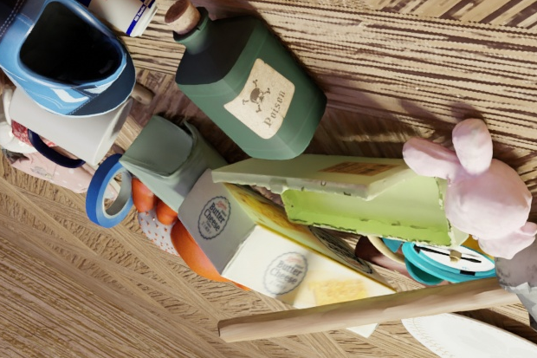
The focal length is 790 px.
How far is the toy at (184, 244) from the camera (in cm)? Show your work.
Edges: (133, 179), (244, 289)
True span ≈ 19.2 cm
Apparent span = sqrt((244 - 133)^2 + (289 - 179)^2) = 156 px
Depth = focal length * true span / apparent span = 790 * 19.2 / 156 = 97.2 cm
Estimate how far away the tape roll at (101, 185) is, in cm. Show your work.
Edges: (110, 156), (110, 228)
True span ≈ 9.0 cm
Apparent span = 228 - 156 = 72 px
Depth = focal length * true span / apparent span = 790 * 9.0 / 72 = 98.8 cm
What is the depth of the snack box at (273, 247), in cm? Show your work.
Edges: (195, 182), (391, 293)
True span ≈ 21.4 cm
Apparent span = sqrt((391 - 195)^2 + (293 - 182)^2) = 225 px
Depth = focal length * true span / apparent span = 790 * 21.4 / 225 = 75.1 cm
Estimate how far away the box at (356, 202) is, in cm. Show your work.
Edges: (212, 171), (444, 208)
True span ≈ 18.7 cm
Apparent span = sqrt((444 - 212)^2 + (208 - 171)^2) = 235 px
Depth = focal length * true span / apparent span = 790 * 18.7 / 235 = 62.9 cm
